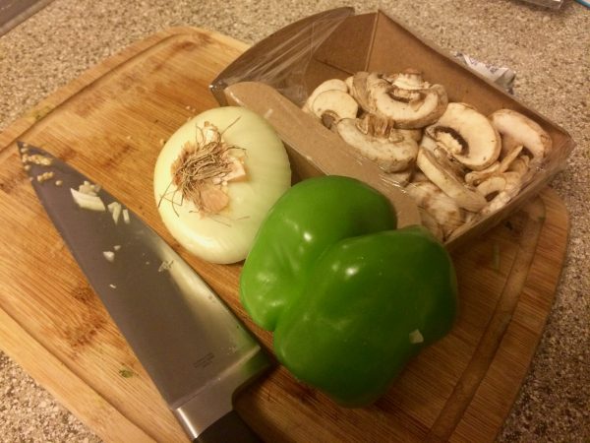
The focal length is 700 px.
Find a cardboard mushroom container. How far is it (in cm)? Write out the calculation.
Position in the image: (390, 105)
Endpoints: (243, 55), (544, 185)
Apparent span = sqrt((544 - 243)^2 + (185 - 55)^2) = 328 px
Actual span ≈ 17.7 cm
Distance from the camera = focal length * actual span / apparent span = 700 * 17.7 / 328 = 37.8 cm
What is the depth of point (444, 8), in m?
0.504
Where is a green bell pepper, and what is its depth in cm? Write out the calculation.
Position in the image: (346, 288)
Endpoints: (285, 194), (399, 371)
Apparent span = sqrt((399 - 285)^2 + (371 - 194)^2) = 211 px
Actual span ≈ 9.3 cm
Distance from the camera = focal length * actual span / apparent span = 700 * 9.3 / 211 = 30.9 cm
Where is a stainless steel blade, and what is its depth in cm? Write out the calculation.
Position in the image: (151, 298)
Endpoints: (19, 142), (231, 408)
Apparent span = sqrt((231 - 19)^2 + (408 - 142)^2) = 340 px
Actual span ≈ 17.0 cm
Distance from the camera = focal length * actual span / apparent span = 700 * 17.0 / 340 = 35.0 cm
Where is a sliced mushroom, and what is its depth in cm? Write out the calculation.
Position in the image: (379, 146)
Endpoints: (336, 126), (413, 161)
Apparent span = sqrt((413 - 336)^2 + (161 - 126)^2) = 85 px
Actual span ≈ 4.5 cm
Distance from the camera = focal length * actual span / apparent span = 700 * 4.5 / 85 = 37.1 cm
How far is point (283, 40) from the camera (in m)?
0.410
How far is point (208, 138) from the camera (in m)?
0.365
